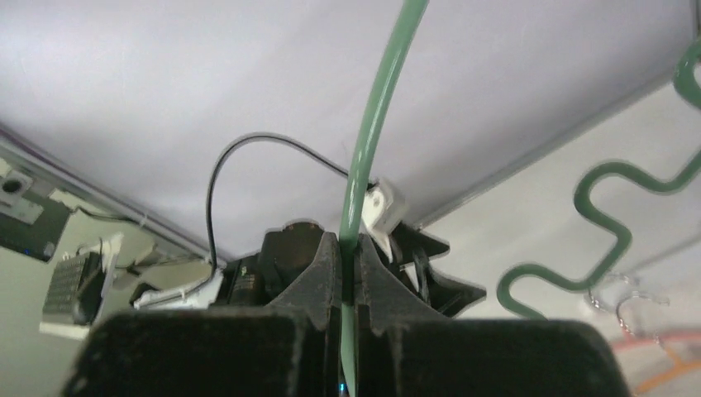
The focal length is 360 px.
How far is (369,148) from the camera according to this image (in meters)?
0.120

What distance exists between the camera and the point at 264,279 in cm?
37.1

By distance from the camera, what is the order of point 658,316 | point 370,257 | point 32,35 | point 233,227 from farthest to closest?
point 233,227, point 32,35, point 658,316, point 370,257

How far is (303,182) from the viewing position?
2.417 ft

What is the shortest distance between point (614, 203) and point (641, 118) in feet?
0.551

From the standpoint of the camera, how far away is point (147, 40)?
0.528 metres

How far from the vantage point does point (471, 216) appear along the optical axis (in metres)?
0.690

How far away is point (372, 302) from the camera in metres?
0.079

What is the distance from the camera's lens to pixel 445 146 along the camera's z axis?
717 millimetres

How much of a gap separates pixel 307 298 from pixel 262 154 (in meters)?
0.632

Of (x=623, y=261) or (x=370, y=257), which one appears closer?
(x=370, y=257)

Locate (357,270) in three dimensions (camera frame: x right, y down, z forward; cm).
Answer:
(0.1, 2.1, 10.7)

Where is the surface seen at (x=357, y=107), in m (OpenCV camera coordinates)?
(0.007, -0.165, 0.641)

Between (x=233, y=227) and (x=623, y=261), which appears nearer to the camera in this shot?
(x=623, y=261)

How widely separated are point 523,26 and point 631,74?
10.07 inches

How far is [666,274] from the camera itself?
0.432m

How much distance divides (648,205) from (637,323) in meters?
0.174
